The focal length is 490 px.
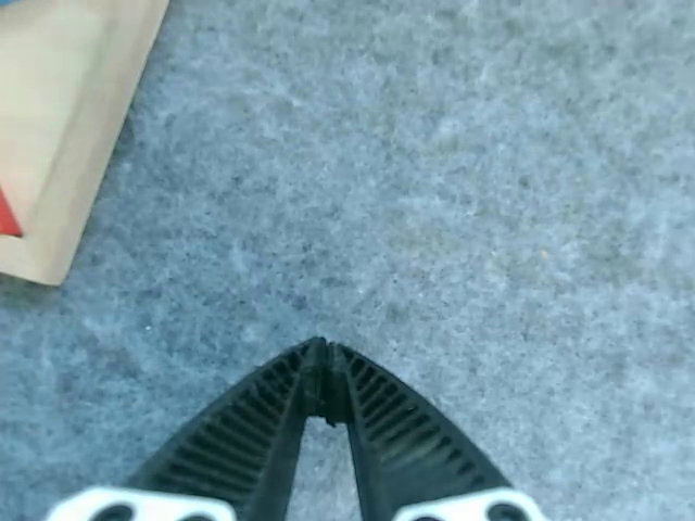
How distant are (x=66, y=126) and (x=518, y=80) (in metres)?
0.130

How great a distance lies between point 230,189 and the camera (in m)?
0.139

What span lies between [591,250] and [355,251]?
67 mm

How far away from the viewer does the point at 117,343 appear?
0.430 ft

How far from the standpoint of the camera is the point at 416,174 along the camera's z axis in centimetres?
14.2

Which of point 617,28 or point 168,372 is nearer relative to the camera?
point 168,372

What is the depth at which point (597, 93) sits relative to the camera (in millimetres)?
148

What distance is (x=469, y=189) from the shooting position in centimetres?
14.2

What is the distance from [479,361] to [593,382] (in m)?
0.032

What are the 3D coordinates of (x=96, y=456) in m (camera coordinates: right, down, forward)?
(-0.069, 0.050, 0.127)

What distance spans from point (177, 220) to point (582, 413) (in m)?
0.124

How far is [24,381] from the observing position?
0.129m

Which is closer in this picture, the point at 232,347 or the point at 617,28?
the point at 232,347

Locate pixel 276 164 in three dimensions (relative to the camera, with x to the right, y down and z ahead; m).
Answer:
(-0.025, -0.028, 0.141)

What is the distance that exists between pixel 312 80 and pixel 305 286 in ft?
0.202

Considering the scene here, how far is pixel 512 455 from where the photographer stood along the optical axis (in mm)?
132

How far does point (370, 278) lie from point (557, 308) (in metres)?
0.053

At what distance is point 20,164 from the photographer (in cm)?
13.6

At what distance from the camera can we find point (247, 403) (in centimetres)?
9.9

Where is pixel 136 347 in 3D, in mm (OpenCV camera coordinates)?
(-60, 23, 131)
